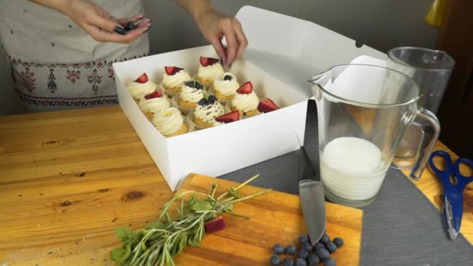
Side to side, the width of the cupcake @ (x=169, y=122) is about 61 mm.
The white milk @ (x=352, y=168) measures 93 mm across.
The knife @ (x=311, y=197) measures 33 mm across.
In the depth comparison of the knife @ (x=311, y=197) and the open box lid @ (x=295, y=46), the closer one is the knife.
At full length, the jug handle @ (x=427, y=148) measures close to 103 mm.
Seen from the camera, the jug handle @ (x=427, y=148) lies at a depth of 843 mm.
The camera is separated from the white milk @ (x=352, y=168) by 840 mm.
